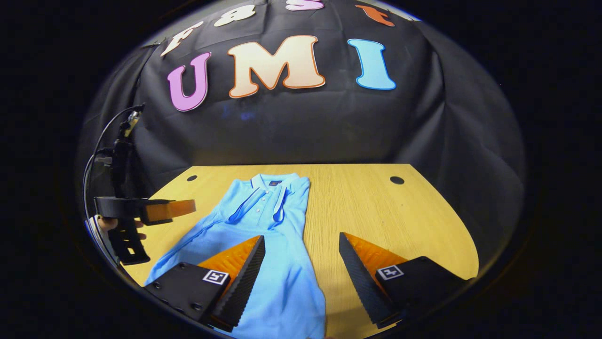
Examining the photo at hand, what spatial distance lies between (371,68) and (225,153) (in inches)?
29.02

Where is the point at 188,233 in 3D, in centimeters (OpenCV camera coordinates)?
(-28.7, 17.2, 26.9)

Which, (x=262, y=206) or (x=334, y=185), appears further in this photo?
(x=334, y=185)

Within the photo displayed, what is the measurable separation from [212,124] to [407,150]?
0.871 meters

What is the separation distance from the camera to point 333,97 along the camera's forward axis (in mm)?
465

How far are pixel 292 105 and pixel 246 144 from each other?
0.260 meters

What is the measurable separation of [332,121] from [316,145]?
12.3 centimetres

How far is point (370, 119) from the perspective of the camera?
19.63 inches

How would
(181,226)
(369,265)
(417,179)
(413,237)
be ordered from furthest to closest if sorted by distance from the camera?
(417,179) → (181,226) → (413,237) → (369,265)

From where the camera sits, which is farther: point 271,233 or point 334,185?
point 334,185

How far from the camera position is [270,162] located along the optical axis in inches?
24.78

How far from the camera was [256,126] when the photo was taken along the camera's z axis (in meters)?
0.539

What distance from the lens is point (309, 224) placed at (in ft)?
1.064

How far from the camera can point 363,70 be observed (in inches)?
15.53

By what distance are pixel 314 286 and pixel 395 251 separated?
0.179 m

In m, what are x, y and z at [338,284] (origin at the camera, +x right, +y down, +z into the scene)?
(0.063, 0.214, 0.181)

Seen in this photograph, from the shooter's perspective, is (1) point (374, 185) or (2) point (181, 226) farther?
(1) point (374, 185)

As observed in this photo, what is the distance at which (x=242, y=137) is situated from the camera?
0.566 m

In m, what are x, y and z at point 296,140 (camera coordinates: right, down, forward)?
(-0.019, -0.146, 0.566)

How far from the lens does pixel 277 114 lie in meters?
0.510

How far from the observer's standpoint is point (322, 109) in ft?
1.618

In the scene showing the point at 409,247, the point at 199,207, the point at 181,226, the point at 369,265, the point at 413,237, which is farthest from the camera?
the point at 199,207

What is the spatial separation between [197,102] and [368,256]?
70.8 centimetres
